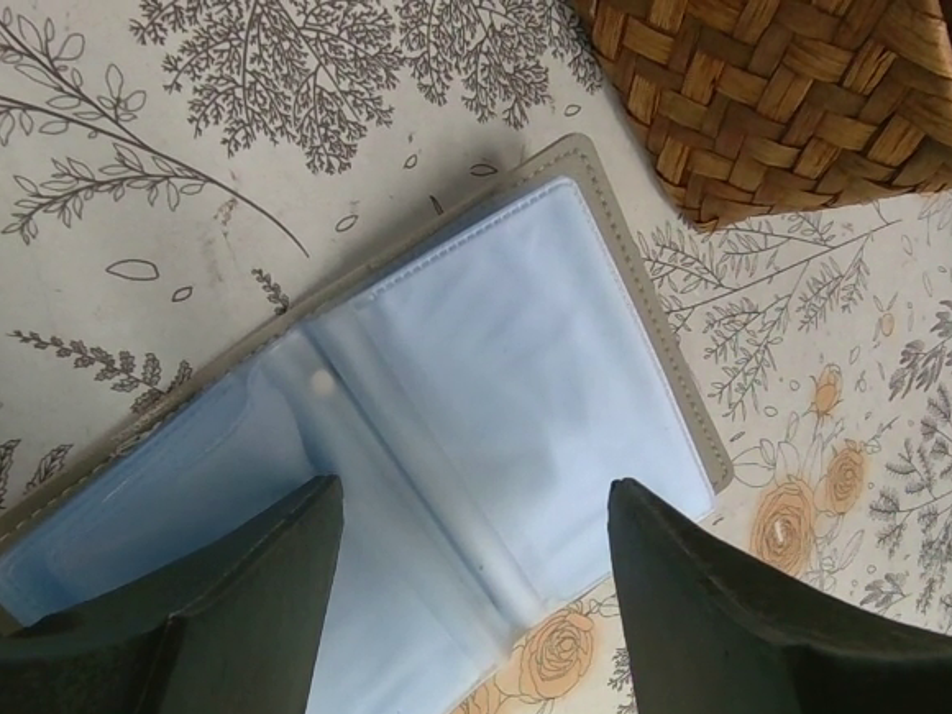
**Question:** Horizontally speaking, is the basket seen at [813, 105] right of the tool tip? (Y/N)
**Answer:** Y.

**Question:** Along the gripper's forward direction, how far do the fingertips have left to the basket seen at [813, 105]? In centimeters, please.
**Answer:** 6.7 centimeters.

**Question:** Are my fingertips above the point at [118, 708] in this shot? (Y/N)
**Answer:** Y.

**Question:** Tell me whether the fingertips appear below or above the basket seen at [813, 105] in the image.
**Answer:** Below.

